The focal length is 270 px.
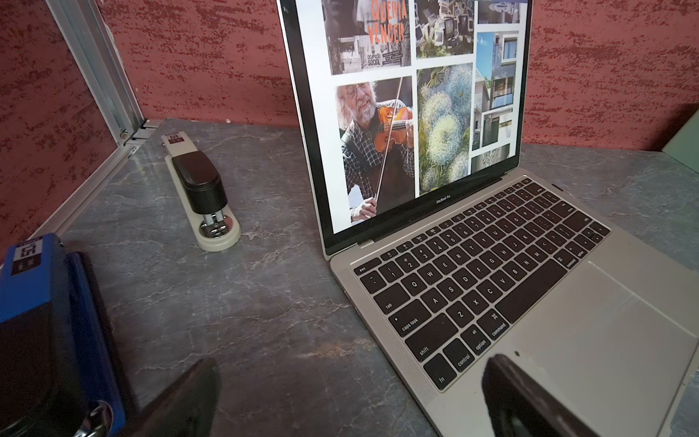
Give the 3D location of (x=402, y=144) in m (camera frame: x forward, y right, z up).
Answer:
(0.251, 0.049, 0.064)

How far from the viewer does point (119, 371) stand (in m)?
0.173

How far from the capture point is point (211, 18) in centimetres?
34.5

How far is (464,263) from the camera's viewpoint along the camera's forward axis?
25.2 centimetres

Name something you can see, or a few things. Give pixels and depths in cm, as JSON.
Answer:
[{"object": "beige stapler", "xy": [202, 193], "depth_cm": 21.3}, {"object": "blue-and-black stapler", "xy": [42, 335], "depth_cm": 13.5}, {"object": "wireless mouse receiver", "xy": [557, 187], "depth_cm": 34.9}]

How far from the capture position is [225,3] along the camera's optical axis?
336 millimetres

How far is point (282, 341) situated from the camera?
0.197 metres

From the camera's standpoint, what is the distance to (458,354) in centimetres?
19.6

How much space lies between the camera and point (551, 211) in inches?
12.37

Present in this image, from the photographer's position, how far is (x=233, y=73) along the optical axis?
1.275 ft

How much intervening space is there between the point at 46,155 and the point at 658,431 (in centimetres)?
58.3

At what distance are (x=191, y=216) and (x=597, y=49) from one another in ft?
1.854

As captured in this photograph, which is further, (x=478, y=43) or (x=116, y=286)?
(x=478, y=43)

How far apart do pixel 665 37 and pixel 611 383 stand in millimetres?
474

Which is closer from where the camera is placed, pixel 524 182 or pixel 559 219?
pixel 559 219

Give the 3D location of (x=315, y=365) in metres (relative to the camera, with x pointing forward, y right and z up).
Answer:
(0.189, -0.023, -0.093)

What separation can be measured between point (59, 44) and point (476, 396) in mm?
528

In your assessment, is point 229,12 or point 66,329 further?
point 229,12
